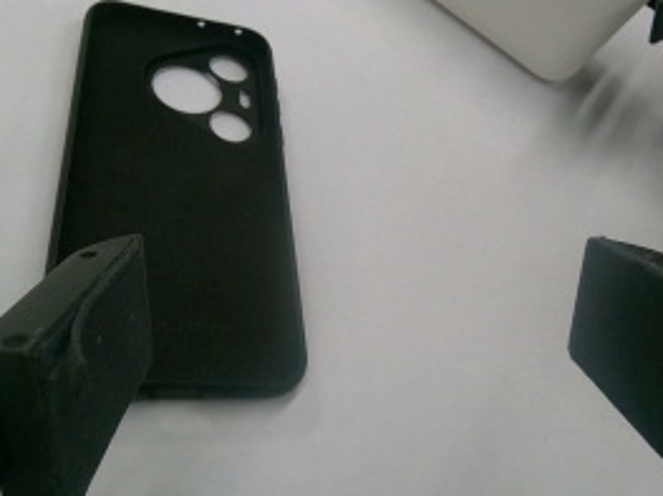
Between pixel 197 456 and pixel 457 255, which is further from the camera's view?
pixel 457 255

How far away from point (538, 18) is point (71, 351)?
1.069 ft

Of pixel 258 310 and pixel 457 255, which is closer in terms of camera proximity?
pixel 258 310

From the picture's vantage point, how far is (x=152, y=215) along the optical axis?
18.6 centimetres

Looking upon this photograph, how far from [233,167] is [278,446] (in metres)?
0.11

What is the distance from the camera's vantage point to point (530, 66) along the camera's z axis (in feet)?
1.11

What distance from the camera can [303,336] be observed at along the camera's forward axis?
180 mm

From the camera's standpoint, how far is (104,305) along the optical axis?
0.08 meters

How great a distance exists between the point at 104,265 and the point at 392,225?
157 mm

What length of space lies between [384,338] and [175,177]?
0.315ft

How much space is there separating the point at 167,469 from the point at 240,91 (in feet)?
0.52

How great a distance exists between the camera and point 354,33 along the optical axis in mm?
297

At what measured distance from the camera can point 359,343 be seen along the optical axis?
19.2 cm

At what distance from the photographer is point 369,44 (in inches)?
11.71

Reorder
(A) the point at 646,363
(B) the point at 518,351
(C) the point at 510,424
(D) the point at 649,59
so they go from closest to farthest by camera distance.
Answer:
1. (A) the point at 646,363
2. (C) the point at 510,424
3. (B) the point at 518,351
4. (D) the point at 649,59

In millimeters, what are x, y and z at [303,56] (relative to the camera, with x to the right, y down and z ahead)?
(-14, -94, 270)

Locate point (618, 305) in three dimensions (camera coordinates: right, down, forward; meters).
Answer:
(0.047, 0.010, 0.092)

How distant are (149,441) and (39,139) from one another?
0.11 m

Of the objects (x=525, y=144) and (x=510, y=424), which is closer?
(x=510, y=424)

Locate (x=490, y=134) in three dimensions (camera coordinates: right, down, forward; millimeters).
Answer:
(83, -60, 293)

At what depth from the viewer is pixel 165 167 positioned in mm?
199

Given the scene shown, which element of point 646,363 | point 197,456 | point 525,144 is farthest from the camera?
point 525,144

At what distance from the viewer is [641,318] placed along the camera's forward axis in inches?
3.44
